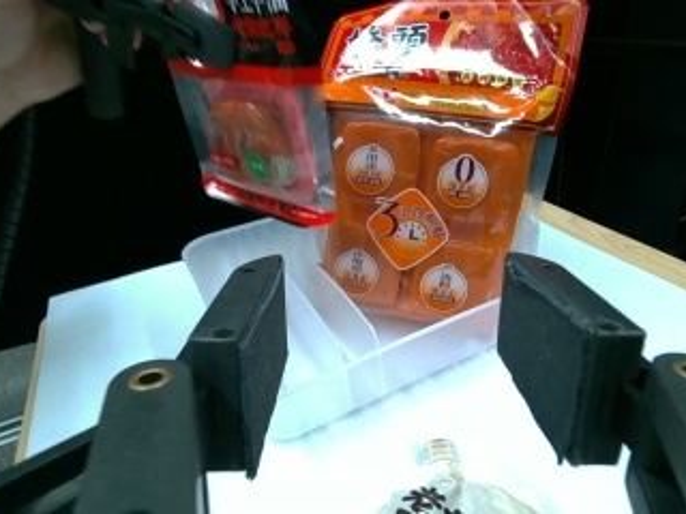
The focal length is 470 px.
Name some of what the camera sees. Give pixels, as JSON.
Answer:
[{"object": "clear tray", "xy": [374, 358]}]

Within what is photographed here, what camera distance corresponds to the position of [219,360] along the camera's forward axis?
7.0 cm

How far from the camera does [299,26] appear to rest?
0.226m

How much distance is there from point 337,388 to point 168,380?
0.749ft

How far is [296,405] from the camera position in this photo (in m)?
0.275

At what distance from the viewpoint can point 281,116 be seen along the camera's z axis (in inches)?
9.98

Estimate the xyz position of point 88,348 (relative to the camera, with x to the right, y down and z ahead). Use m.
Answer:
(-0.214, 0.077, 0.398)

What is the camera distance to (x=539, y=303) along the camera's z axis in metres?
0.084

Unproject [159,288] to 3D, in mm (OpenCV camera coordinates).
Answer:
(-182, 31, 469)

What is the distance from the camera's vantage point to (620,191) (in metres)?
1.503

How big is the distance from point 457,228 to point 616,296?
168mm

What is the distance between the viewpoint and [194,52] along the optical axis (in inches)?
10.14

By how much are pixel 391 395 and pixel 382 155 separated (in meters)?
0.171

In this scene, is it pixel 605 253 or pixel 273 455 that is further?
pixel 605 253

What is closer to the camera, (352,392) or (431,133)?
(352,392)

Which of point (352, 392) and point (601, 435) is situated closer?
point (601, 435)

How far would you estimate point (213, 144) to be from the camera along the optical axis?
303 mm

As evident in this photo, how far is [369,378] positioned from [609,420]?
228 millimetres
